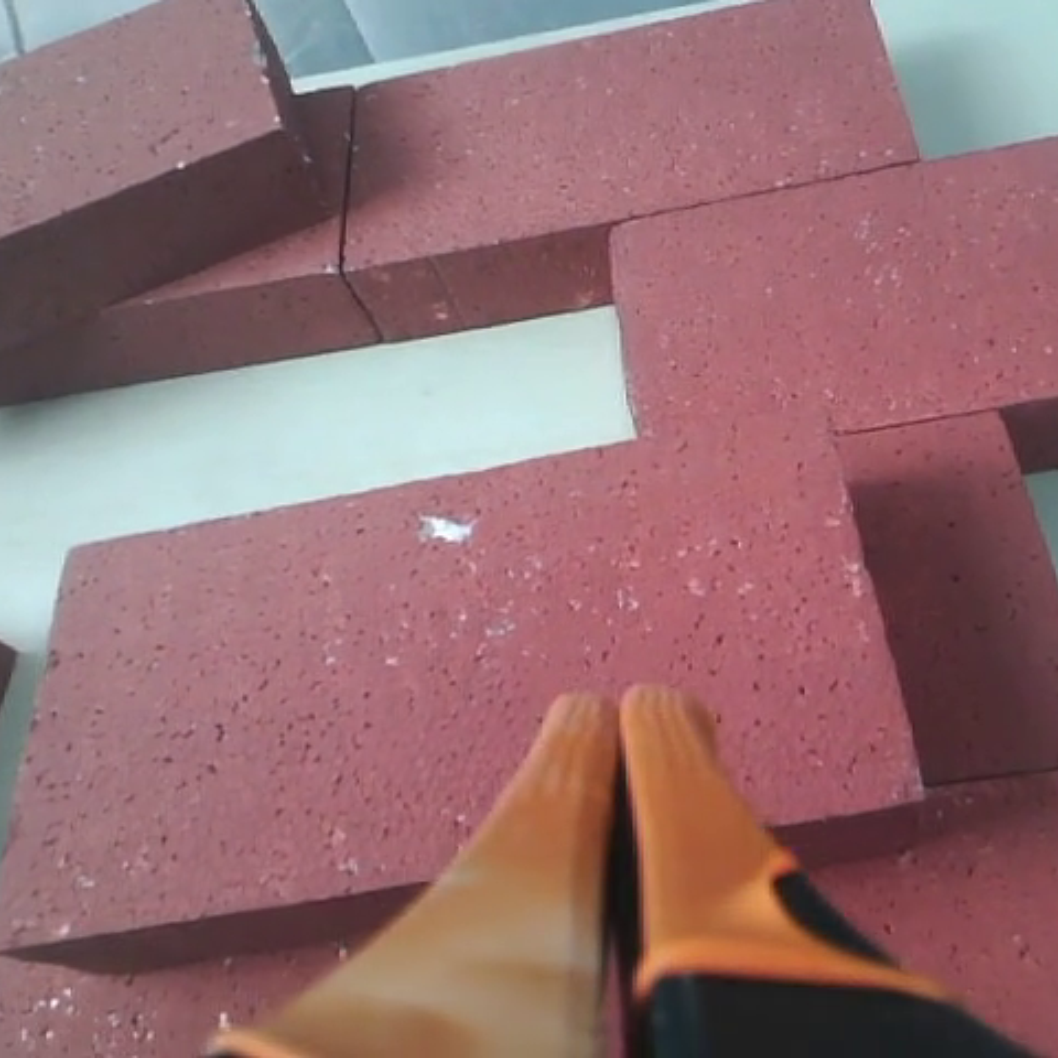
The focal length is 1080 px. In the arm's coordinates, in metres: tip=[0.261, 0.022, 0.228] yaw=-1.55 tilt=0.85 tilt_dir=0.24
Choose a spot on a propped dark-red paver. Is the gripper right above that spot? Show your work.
Propped dark-red paver: at (459, 640)
Where the gripper would land: (779, 929)
Gap right in the picture ≈ -0.080 m
Gap up in the picture ≈ 0.070 m
Picture right, in the arm's axes = (cos(yaw), sin(yaw)) = (cos(-1.55), sin(-1.55)) = (0.021, -1.000)
Picture up, in the arm's axes = (-sin(yaw), cos(yaw)) = (1.000, 0.021)
Move = gap right × picture right + gap up × picture up = -0.080 × (0.021, -1.000) + 0.070 × (1.000, 0.021) = (0.068, 0.081) m
New position = tip + move = (0.261, 0.022) + (0.068, 0.081) = (0.329, 0.103) m
Length of the move = √(0.068² + 0.081²) = 0.106 m
Lined up (within 0.02 m)? 0.106 ≥ 0.02, so no
